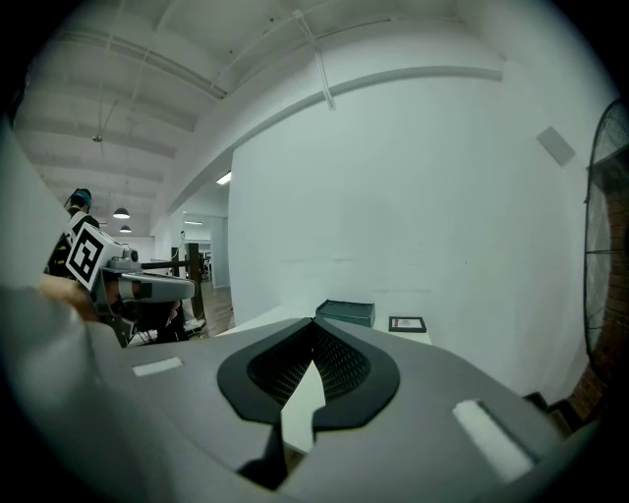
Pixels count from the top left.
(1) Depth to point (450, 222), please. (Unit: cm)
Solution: roughly 48.3 cm
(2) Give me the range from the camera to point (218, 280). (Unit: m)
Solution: roughly 3.948 m
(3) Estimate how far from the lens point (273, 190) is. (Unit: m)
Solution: roughly 0.901 m
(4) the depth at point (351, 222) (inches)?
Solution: roughly 26.8 in
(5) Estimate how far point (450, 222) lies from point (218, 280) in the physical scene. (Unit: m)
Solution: roughly 5.012 m
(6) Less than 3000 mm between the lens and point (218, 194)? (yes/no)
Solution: no
